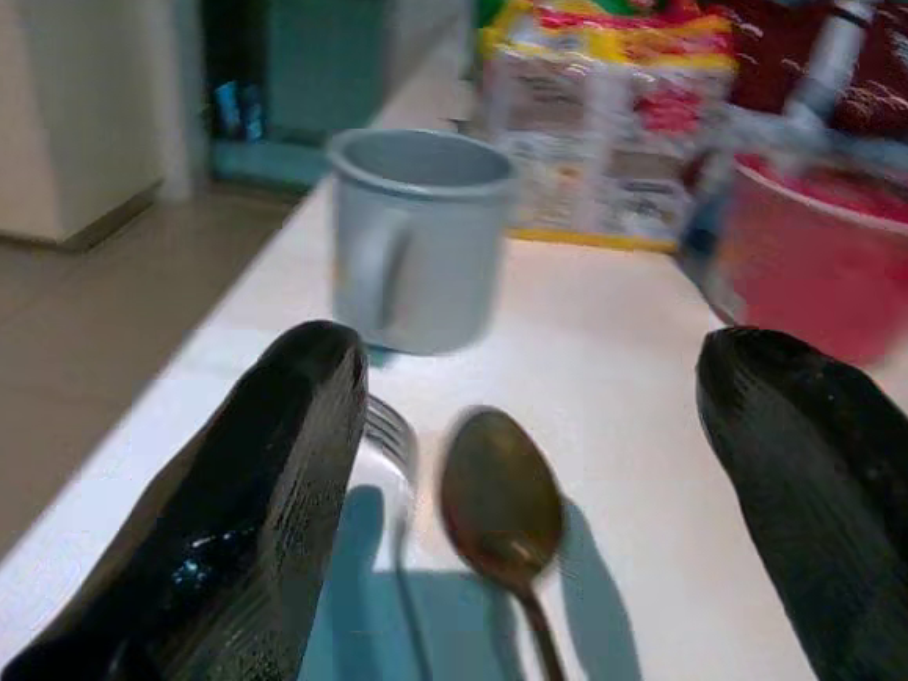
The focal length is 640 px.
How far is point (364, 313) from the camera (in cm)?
25.7
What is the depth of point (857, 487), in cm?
6.4
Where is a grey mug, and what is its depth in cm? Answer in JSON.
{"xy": [413, 234], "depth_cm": 24.3}
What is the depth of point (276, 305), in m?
0.292
